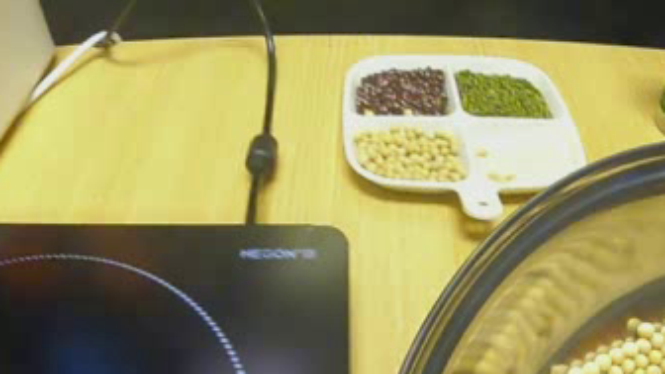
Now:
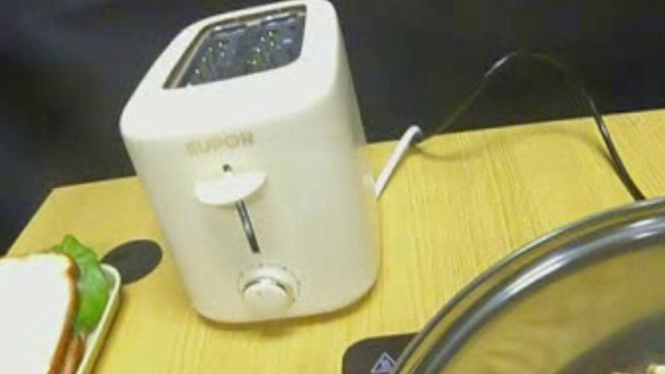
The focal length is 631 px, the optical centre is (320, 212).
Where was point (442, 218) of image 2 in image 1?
[71, 123]
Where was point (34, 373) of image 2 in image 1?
out of view
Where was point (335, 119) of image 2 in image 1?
out of view
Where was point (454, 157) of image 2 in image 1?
[133, 63]
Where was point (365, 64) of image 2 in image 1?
out of view
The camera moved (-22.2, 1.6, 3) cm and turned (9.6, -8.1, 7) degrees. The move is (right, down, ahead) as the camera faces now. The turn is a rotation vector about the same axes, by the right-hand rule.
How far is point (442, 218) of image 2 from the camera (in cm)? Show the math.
Match in image 1: (71, 123)
Lens distortion: too large to triangulate
Depth by eye: about 46.3 cm
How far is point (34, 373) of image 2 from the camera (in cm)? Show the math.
Match in image 1: out of view, so can't triangulate
Depth by eye: about 31.9 cm
